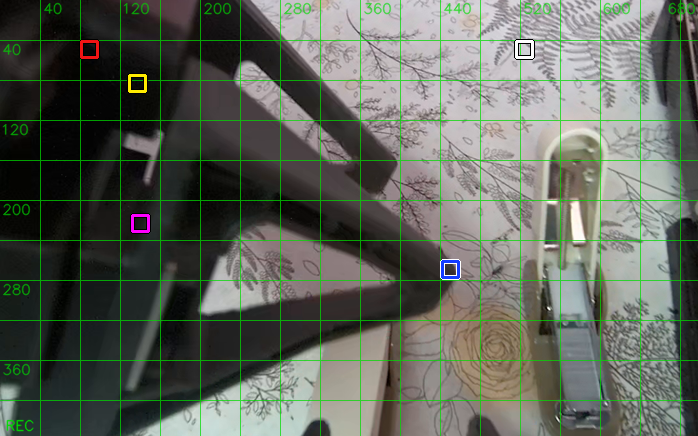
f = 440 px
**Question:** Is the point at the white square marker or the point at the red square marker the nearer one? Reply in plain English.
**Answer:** The point at the red square marker, by the look of it.

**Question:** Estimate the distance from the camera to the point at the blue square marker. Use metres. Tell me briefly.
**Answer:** Roughly 0.112 m from the viewpoint.

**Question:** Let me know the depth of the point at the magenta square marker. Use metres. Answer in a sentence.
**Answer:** The depth is 0.070 m.

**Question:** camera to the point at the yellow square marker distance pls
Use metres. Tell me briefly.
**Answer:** Somewhere near 0.073 m.

